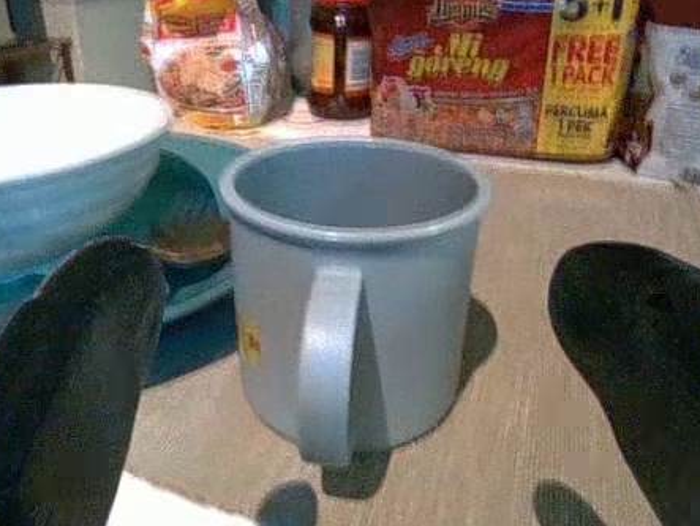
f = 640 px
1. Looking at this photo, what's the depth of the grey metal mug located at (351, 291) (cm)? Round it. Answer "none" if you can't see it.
16
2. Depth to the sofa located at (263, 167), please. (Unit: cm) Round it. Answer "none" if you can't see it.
none
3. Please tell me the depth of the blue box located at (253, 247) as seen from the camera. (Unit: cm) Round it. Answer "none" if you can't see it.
none
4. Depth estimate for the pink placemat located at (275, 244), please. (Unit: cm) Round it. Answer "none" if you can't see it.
none
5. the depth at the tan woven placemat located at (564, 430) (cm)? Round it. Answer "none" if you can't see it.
21
